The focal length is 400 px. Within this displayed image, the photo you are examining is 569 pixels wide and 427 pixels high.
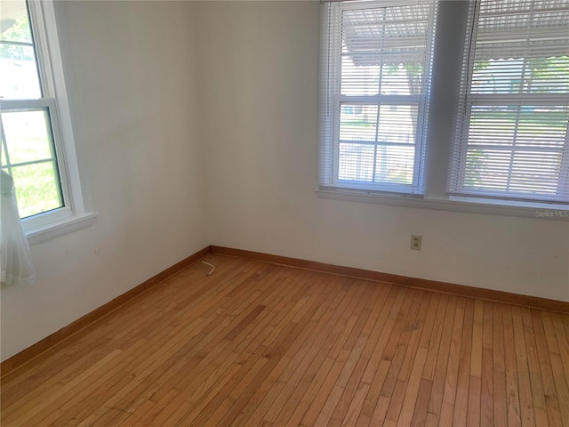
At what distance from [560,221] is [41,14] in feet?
10.8

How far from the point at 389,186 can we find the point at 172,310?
1783 millimetres

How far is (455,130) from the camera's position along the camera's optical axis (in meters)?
2.68

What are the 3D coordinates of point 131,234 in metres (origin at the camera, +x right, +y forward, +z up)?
(-1.08, 2.83, -0.15)

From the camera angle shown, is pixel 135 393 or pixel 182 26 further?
pixel 182 26

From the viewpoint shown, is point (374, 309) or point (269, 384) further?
point (374, 309)

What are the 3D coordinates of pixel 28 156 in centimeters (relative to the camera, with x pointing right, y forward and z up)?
(-138, 217, 31)

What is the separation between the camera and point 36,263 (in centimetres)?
219

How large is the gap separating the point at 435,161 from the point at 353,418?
5.77 ft

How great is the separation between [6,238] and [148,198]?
3.52 ft

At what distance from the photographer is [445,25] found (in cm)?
253

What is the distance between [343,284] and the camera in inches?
123

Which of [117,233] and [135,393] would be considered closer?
[135,393]

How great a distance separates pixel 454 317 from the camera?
2.65m

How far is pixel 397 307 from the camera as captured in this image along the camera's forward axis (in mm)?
2779

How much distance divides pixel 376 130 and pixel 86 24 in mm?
1953

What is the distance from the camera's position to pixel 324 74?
115 inches

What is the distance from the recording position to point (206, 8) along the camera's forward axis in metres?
3.15

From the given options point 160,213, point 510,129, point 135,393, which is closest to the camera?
point 135,393

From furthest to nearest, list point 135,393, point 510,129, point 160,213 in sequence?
point 160,213
point 510,129
point 135,393

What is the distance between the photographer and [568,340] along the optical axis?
239 cm

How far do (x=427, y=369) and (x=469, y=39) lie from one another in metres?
2.00

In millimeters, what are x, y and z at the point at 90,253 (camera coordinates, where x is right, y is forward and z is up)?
(-1221, 2521, -249)
